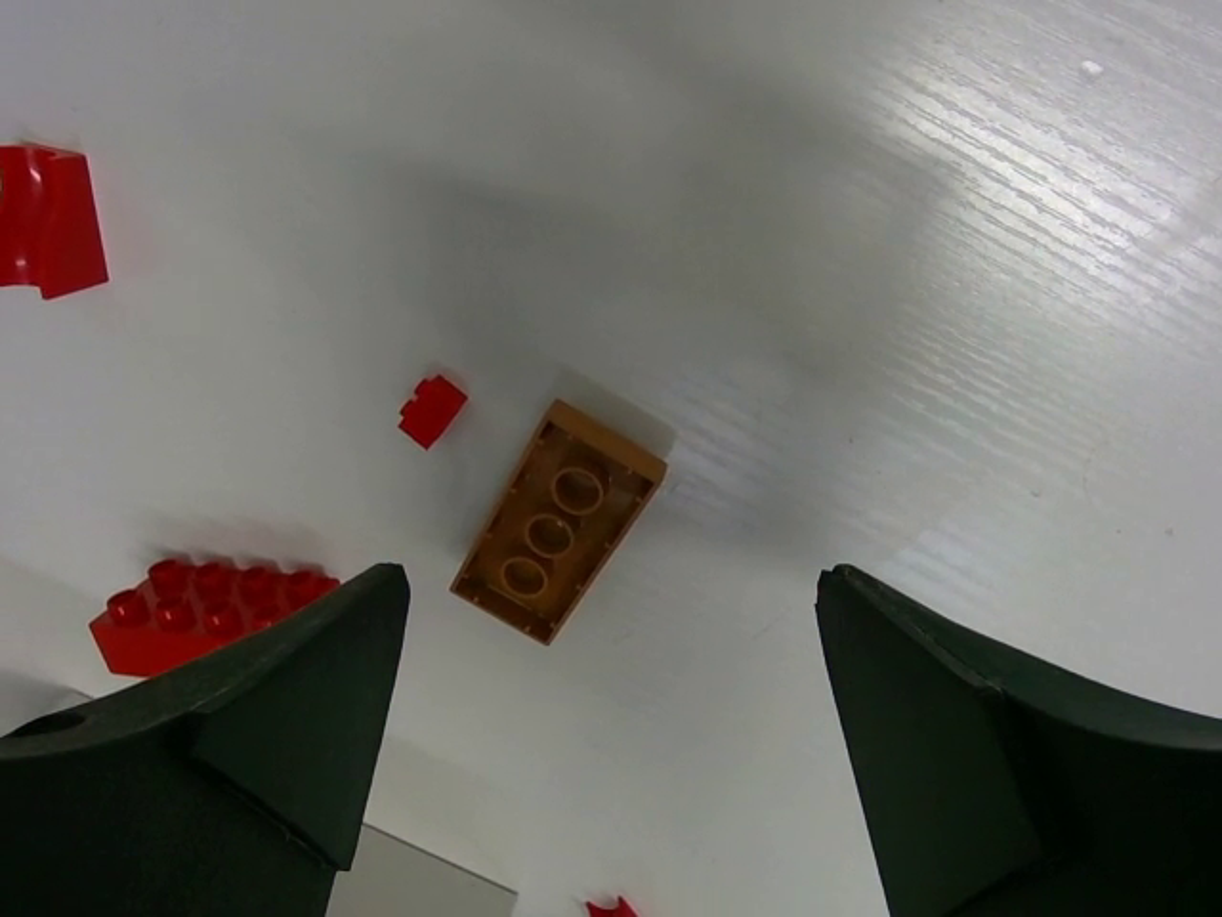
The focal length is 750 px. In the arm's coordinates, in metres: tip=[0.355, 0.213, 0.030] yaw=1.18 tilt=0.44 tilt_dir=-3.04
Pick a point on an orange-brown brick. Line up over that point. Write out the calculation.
Orange-brown brick: pixel (558, 518)
Spot straight below the gripper: (644, 491)
Gap right in the picture: about -0.022 m
Gap up in the picture: about -0.010 m
Picture right, in the arm's axes = (cos(yaw), sin(yaw)) = (cos(1.18), sin(1.18)) = (0.381, 0.925)
Picture up, in the arm's axes = (-sin(yaw), cos(yaw)) = (-0.925, 0.381)
Move = gap right * picture right + gap up * picture up = -0.022 * (0.381, 0.925) + (-0.010) * (-0.925, 0.381) = (0.001, -0.024) m
Target = tip + move = (0.355, 0.213) + (0.001, -0.024) = (0.356, 0.189) m
Length of the move = sqrt(0.001^2 + (-0.024)^2) = 0.024 m
Lined up before the move (within 0.02 m)? 0.024 >= 0.02, so no
